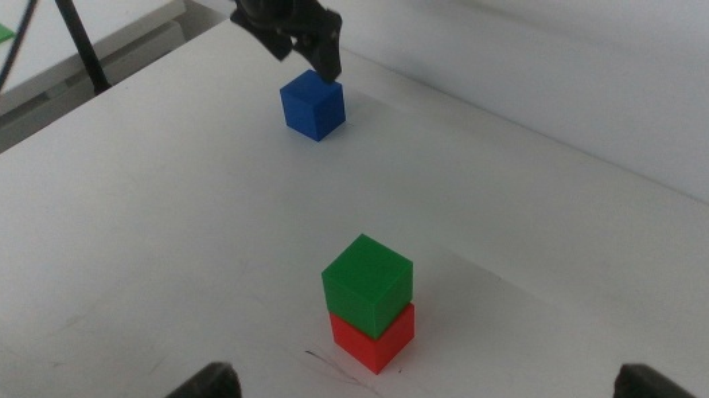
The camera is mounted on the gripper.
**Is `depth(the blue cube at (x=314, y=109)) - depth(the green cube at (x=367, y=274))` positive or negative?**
positive

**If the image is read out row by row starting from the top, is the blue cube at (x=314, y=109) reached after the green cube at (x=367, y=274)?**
no

